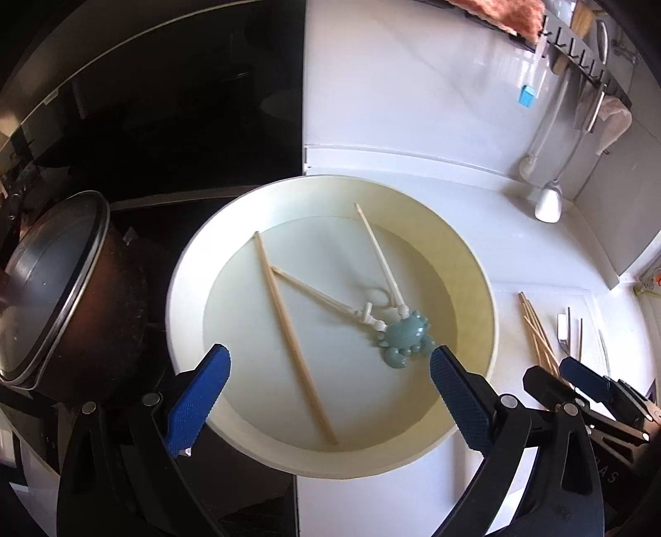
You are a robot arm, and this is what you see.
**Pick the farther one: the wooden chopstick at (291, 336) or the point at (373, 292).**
The point at (373, 292) is deeper.

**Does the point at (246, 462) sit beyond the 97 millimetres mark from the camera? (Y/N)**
Y.

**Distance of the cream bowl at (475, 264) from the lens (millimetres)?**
224 millimetres from the camera.

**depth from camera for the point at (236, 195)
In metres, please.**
0.366 metres from the camera.

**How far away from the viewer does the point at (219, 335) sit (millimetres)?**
Roughly 223 millimetres.

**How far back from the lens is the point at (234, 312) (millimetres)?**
I'd estimate 238 millimetres.

